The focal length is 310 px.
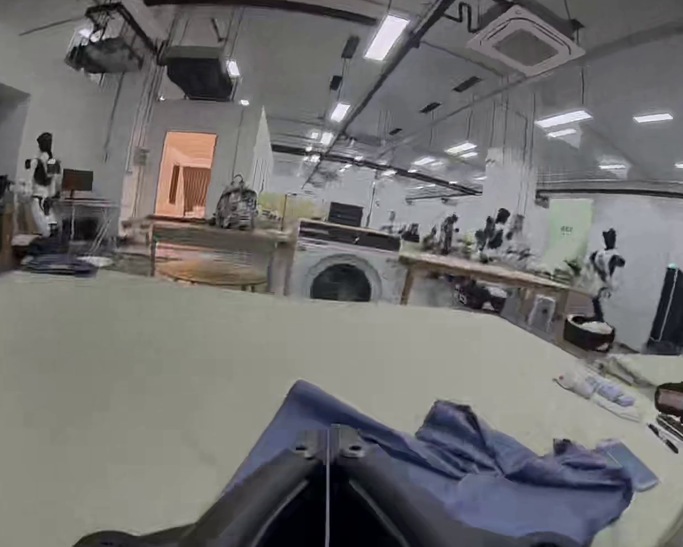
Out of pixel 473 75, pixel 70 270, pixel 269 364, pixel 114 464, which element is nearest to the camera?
pixel 114 464

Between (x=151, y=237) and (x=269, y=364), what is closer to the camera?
(x=269, y=364)

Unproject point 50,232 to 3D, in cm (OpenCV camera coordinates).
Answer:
(-325.6, -51.9, 251.7)

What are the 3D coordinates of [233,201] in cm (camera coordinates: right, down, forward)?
(-63.3, -43.3, 176.3)

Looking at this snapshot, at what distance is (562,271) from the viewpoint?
14.033 ft

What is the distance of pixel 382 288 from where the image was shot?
1796 mm

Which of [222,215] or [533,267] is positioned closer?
[222,215]

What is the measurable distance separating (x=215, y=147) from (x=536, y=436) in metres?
6.819

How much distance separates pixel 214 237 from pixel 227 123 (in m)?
5.338

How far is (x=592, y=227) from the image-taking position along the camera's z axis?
388.3 centimetres

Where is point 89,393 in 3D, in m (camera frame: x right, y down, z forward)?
(-0.380, 0.178, 0.351)

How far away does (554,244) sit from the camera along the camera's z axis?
463.7 centimetres

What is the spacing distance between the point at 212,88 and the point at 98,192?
2979mm

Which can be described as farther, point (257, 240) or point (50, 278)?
point (257, 240)

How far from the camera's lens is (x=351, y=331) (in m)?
0.887

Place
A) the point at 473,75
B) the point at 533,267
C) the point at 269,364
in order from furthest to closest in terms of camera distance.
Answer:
the point at 473,75, the point at 533,267, the point at 269,364

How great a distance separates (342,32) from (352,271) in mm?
6466

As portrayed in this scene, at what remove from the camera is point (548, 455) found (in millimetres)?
397

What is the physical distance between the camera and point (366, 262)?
1739 mm

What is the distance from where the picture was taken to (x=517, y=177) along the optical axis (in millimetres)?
6273

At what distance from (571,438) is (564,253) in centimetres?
511.4

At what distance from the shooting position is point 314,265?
169.0 centimetres

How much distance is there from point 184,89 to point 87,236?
3.356 m
